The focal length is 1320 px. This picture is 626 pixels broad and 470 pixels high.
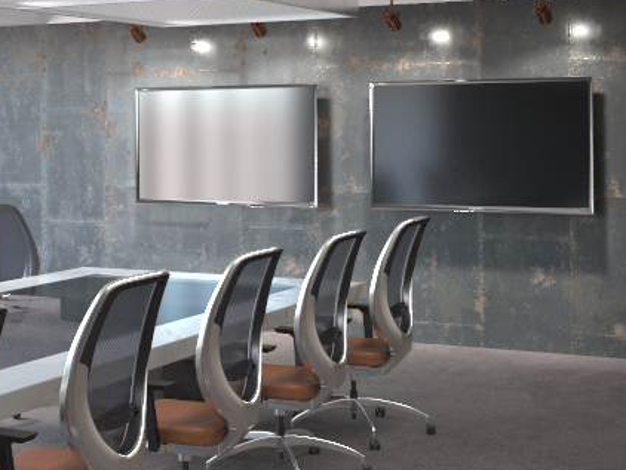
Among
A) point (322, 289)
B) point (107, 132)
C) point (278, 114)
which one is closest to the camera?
point (322, 289)

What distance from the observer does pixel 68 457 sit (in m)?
4.74

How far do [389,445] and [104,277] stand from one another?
1979 mm

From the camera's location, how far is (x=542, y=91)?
945 cm

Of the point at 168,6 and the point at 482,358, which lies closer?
the point at 168,6

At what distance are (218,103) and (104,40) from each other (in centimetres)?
128

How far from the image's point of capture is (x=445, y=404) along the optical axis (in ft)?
26.1

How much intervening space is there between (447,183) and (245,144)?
1649 millimetres

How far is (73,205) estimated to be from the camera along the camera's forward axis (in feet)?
36.8

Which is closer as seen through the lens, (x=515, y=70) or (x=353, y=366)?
(x=353, y=366)

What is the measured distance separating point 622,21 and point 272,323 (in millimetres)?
4197

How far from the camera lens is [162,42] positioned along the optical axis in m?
10.7

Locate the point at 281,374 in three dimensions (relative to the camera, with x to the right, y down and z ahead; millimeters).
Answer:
(-158, 663, 6394)

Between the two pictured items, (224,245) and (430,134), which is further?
(224,245)

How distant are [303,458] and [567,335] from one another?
3.57m

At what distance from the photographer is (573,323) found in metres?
9.65

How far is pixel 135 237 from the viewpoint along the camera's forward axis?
11.0 metres

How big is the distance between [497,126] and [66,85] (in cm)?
380

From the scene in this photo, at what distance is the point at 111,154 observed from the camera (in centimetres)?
1102

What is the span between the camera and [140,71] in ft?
35.6

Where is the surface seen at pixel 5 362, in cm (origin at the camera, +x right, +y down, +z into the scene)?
(-118, 49, 500)

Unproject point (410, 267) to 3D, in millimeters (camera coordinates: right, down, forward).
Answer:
(514, 170, 7238)

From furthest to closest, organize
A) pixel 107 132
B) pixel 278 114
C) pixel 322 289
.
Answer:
pixel 107 132 > pixel 278 114 > pixel 322 289
